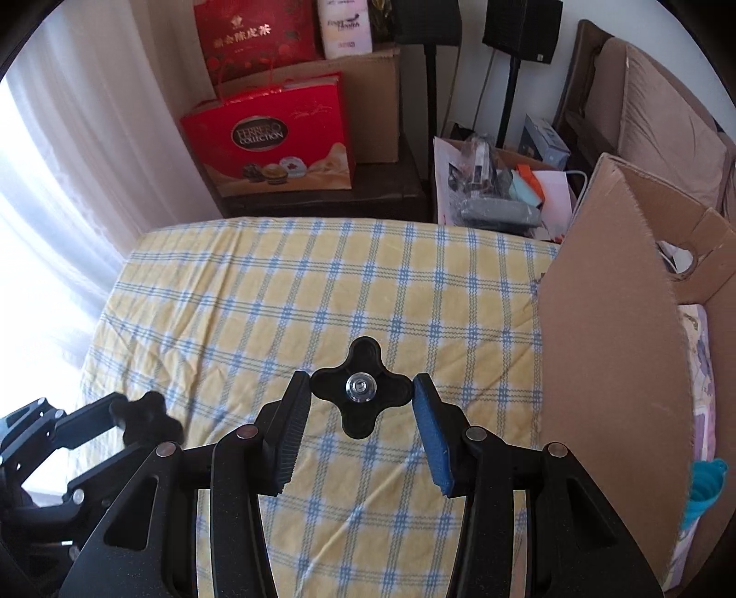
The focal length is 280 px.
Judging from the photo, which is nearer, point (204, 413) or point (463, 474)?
point (463, 474)

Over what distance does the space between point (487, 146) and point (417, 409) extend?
582 mm

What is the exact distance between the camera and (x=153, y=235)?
29.8 cm

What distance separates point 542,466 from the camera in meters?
0.060

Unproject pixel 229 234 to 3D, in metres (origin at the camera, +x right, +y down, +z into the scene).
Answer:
(-0.139, -0.076, 0.271)

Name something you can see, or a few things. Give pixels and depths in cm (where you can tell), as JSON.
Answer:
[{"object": "open cardboard box", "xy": [612, 368]}, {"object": "black four-lobed knob", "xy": [364, 426], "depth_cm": 11.3}]

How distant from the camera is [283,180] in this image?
53.7 cm

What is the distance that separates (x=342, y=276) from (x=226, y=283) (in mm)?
111

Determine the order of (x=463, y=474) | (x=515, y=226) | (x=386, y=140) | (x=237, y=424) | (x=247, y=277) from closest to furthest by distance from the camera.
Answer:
(x=463, y=474), (x=237, y=424), (x=247, y=277), (x=515, y=226), (x=386, y=140)

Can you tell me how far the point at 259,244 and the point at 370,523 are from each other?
25.4 centimetres

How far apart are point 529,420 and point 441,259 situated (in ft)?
0.488

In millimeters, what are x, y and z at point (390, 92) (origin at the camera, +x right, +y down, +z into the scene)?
(58, -407, 428)

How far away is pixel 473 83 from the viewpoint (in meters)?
0.593

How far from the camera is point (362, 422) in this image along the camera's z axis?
113 mm

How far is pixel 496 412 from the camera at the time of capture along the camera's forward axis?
0.561ft

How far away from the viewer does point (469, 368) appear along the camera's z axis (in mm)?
188

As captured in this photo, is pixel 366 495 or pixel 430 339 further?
pixel 430 339

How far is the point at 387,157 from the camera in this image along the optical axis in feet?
1.884
